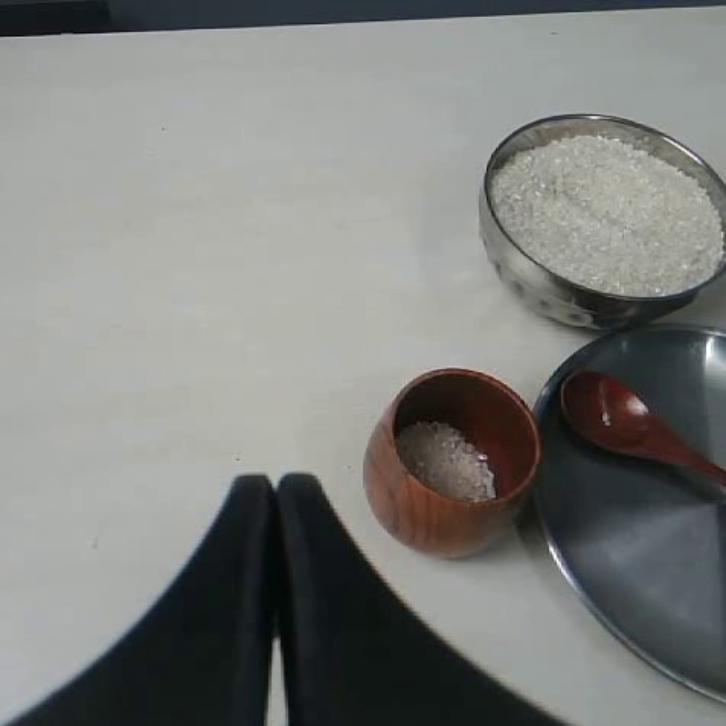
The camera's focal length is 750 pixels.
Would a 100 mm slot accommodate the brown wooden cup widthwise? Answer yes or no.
yes
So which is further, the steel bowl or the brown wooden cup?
the steel bowl
